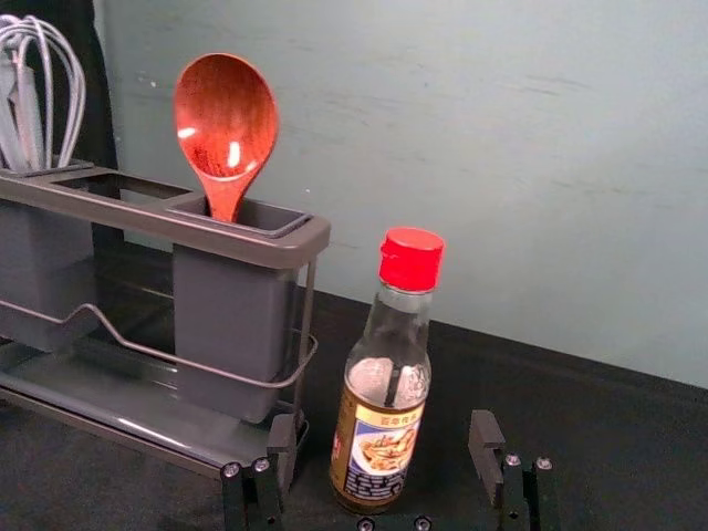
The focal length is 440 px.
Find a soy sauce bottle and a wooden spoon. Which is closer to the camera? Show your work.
Soy sauce bottle: at (387, 371), depth ≈ 21.9 cm
Wooden spoon: at (225, 110), depth ≈ 24.4 cm
Depths: 21.9 < 24.4
Closer: soy sauce bottle
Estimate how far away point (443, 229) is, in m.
0.763
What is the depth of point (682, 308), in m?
0.703
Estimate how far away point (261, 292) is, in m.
0.218
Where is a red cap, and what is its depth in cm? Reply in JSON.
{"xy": [412, 251], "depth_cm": 19.5}
